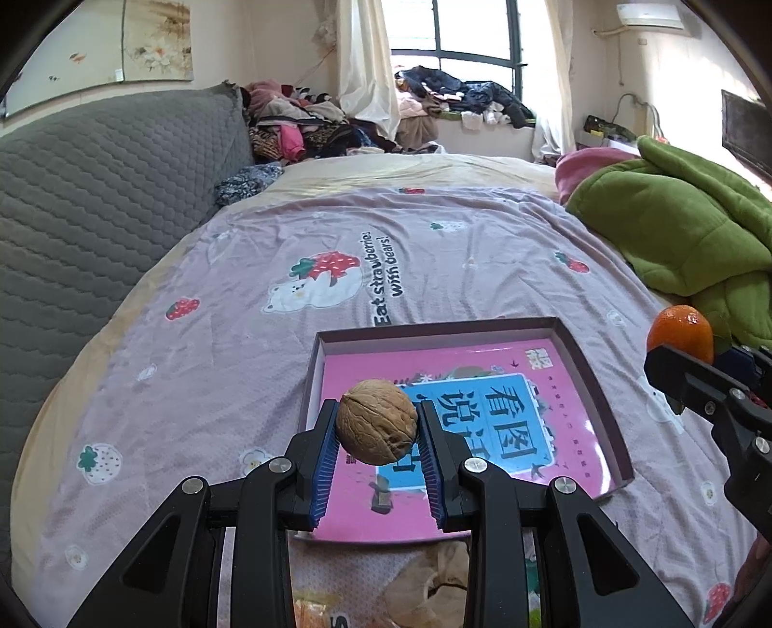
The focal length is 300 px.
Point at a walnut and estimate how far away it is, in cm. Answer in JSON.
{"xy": [376, 421], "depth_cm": 9.7}
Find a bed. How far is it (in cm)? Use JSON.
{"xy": [242, 269], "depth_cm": 49.9}
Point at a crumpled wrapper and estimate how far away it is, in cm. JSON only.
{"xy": [434, 578], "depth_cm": 14.2}
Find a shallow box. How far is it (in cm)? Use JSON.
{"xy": [581, 370], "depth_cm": 28.0}
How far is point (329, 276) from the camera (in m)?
0.459
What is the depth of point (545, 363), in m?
0.311
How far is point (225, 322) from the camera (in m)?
0.395
